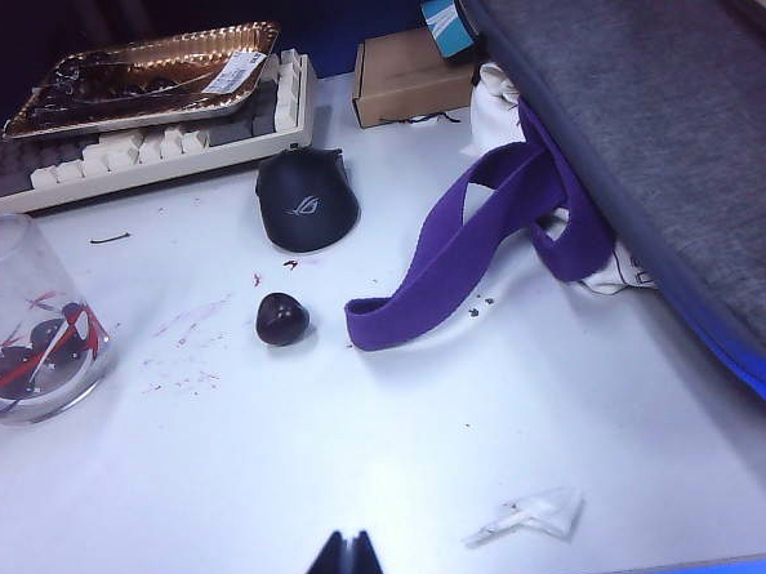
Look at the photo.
In the camera's view, would moving the gripper a little to the right bring it sideways nearer to the black mouse?
no
Reading the photo as a north-up map, which of the black mouse or the cherry at x=281, y=319 would you reach first when walking in from its southern edge?
the cherry
